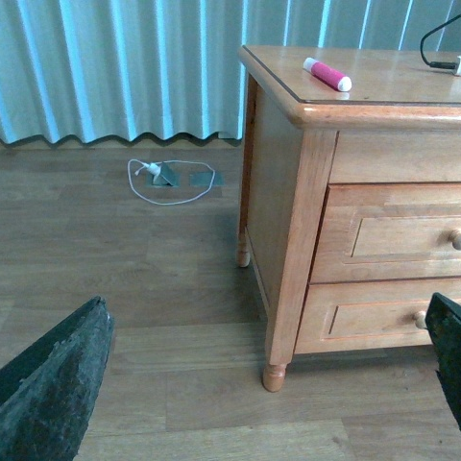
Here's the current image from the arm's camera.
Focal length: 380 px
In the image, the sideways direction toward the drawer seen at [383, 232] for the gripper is right.
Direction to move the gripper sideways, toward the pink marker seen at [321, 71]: right.
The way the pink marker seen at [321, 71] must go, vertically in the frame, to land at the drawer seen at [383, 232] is down.
